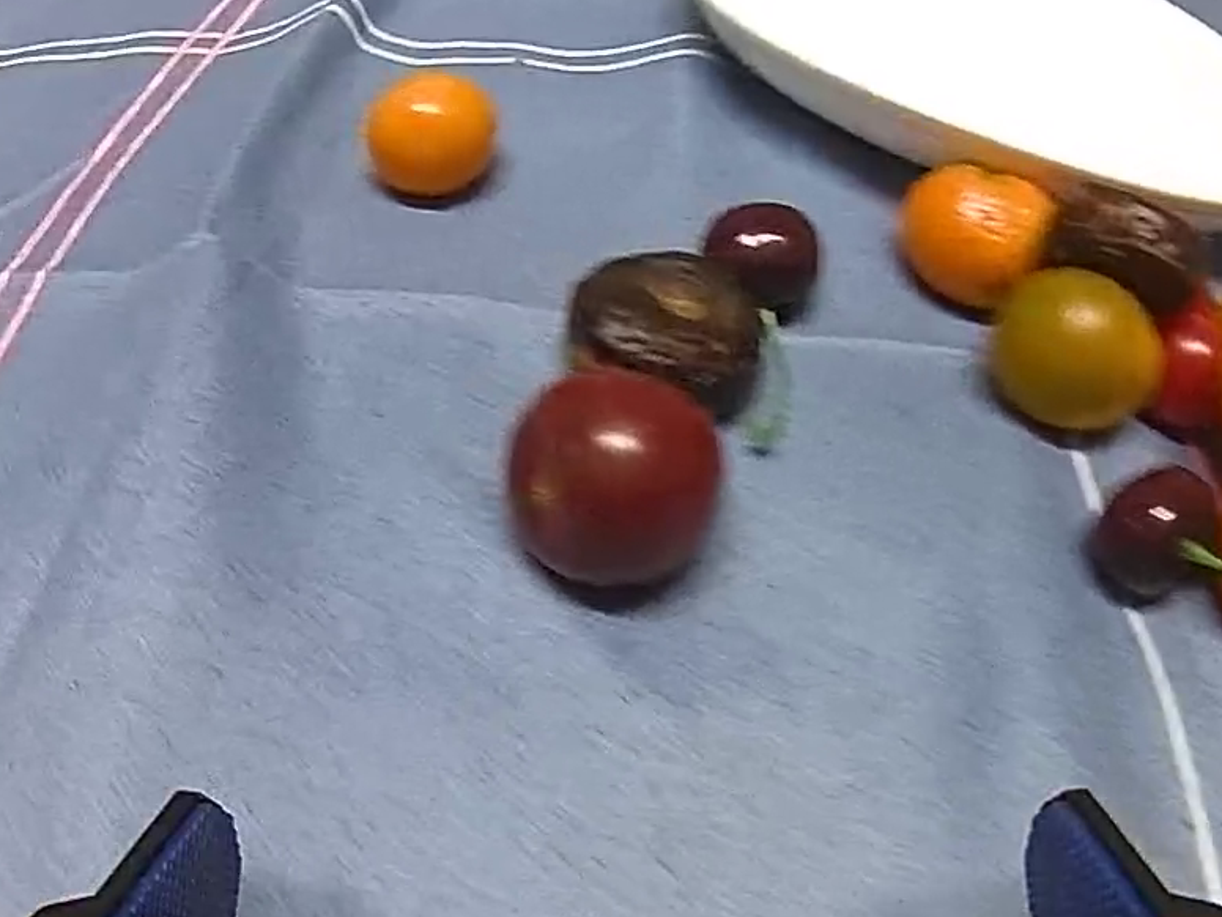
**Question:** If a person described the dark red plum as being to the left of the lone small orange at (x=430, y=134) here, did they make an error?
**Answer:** yes

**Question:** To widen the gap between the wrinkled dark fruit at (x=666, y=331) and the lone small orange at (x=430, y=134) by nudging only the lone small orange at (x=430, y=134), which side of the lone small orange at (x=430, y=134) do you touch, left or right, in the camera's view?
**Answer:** right

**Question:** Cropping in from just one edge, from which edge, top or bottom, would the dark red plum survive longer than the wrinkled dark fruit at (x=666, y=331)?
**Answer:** top

